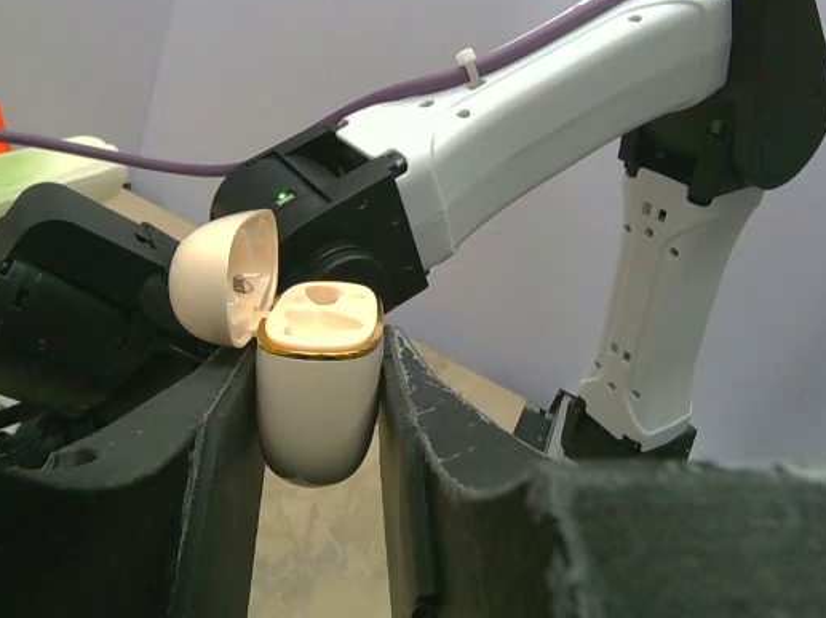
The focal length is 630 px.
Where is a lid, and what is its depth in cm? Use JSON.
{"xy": [222, 278], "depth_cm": 10.2}
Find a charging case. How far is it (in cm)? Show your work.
Position in the image: (318, 334)
Edges: (222, 219), (367, 450)
Size in pixels = √((367 − 222)² + (450 − 219)²) = 273 px
Real size ≈ 4.9 cm
Depth = focal length × real size / size in pixels = 630 × 4.9 / 273 = 11.3 cm
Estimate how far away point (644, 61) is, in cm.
27.1
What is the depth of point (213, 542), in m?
0.08
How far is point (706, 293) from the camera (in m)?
0.38
